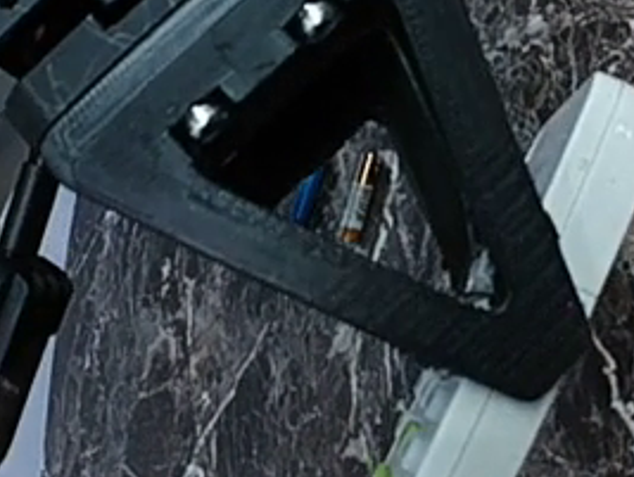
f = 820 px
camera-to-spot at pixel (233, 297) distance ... 45.2 centimeters
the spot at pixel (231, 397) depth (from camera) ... 42.5 centimeters
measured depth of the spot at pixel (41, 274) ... 15.3 centimeters
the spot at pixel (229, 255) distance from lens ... 10.9 centimeters
